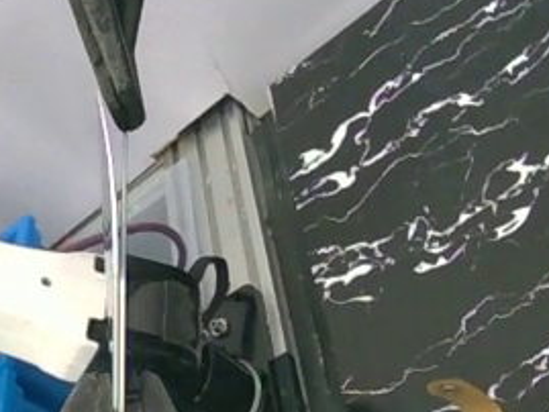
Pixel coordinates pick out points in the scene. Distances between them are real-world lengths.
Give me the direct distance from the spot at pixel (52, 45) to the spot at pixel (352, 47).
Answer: around 24.9 centimetres
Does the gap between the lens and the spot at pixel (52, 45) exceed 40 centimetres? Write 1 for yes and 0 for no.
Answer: 1
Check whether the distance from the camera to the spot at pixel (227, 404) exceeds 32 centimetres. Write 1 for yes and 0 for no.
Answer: 1
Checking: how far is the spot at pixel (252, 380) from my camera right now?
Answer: around 58.8 centimetres
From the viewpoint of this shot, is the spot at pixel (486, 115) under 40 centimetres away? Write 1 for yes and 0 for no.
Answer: 0
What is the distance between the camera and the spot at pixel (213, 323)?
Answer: around 66.1 centimetres
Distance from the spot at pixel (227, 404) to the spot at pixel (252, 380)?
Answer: around 3.1 centimetres
